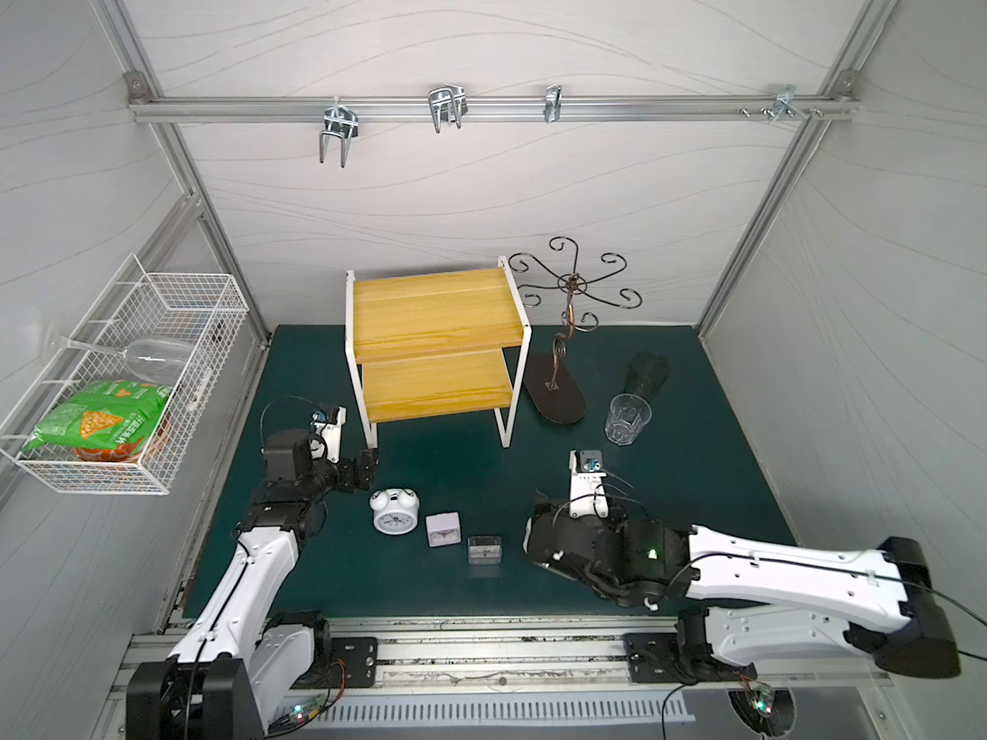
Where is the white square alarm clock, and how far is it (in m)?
(444, 528), 0.840 m
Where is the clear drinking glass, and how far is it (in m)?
(629, 412), 1.020 m
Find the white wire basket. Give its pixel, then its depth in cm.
(124, 400), 59.2 cm
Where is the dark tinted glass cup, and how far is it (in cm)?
(647, 372), 98.4 cm
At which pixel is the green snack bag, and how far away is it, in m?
(101, 414), 0.554 m
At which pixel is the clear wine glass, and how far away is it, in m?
(160, 360), 0.659 m
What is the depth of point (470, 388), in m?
0.912
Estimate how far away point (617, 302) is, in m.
0.841
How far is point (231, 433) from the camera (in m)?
1.083
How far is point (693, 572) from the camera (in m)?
0.464
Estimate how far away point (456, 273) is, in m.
0.862
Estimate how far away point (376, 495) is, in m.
0.828
